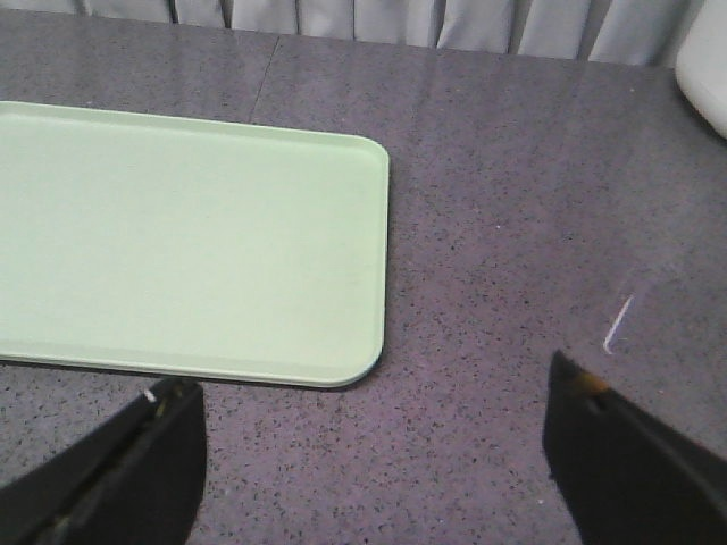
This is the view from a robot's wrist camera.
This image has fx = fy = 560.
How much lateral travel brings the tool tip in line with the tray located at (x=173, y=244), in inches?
5.5 to the left
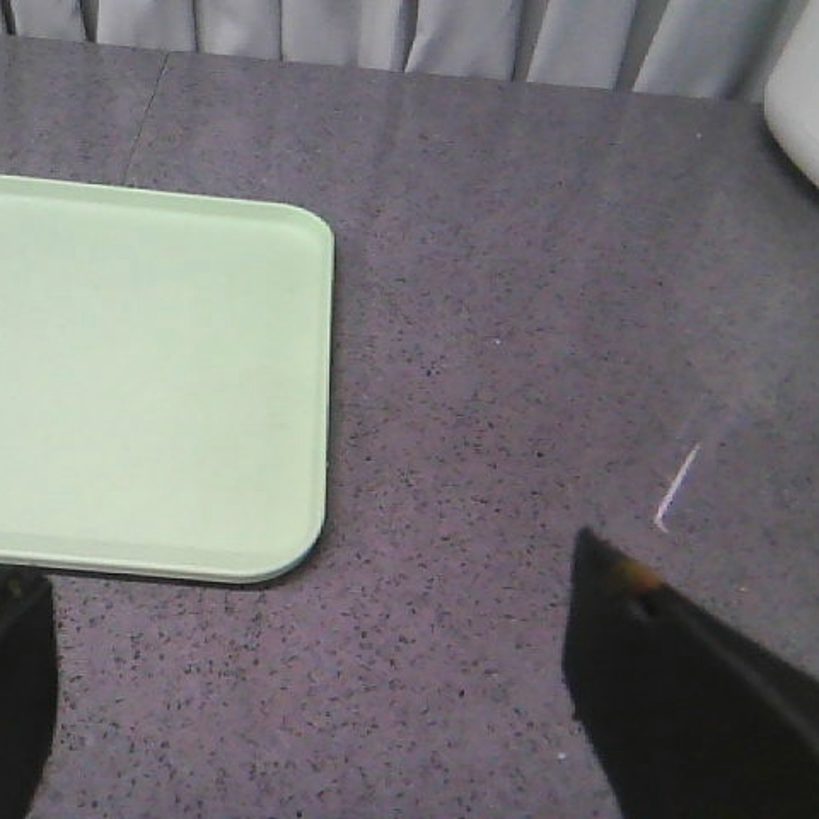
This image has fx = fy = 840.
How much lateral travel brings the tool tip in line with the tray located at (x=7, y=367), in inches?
5.5 to the left
